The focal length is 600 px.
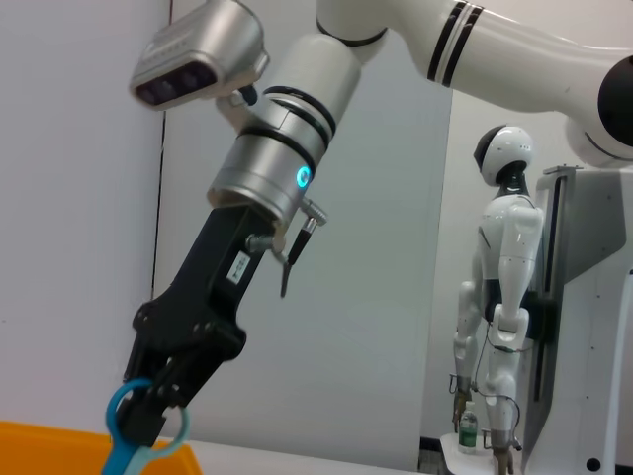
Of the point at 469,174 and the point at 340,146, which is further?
the point at 469,174

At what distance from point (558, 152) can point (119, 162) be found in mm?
2204

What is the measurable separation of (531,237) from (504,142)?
0.396 metres

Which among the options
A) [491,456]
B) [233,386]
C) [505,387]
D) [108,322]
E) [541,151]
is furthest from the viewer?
[541,151]

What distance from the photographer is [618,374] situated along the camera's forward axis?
1.906 meters

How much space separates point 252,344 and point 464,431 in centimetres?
149.2

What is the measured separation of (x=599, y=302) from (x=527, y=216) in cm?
36.9

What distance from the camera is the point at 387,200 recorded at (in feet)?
2.628

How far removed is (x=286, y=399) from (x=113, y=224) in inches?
13.23

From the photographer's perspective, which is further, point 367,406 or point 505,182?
point 505,182

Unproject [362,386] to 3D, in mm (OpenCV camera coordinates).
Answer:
(72, 200, 826)

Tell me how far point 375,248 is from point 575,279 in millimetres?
1316

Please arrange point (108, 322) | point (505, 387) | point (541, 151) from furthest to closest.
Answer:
point (541, 151), point (505, 387), point (108, 322)

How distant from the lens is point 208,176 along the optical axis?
2.768 ft

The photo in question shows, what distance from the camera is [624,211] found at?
6.077 ft

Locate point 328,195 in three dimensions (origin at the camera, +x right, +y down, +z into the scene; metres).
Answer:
(0.026, -0.061, 0.814)

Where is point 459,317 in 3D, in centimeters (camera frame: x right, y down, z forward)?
(57.9, 29.8, 234.2)

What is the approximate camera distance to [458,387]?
2.362 m

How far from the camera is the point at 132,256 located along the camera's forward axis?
795mm

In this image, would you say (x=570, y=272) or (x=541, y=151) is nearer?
(x=570, y=272)

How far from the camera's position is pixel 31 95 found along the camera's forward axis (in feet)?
1.837

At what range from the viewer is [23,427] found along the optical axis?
53.7 cm

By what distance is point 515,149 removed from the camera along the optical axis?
2032 millimetres
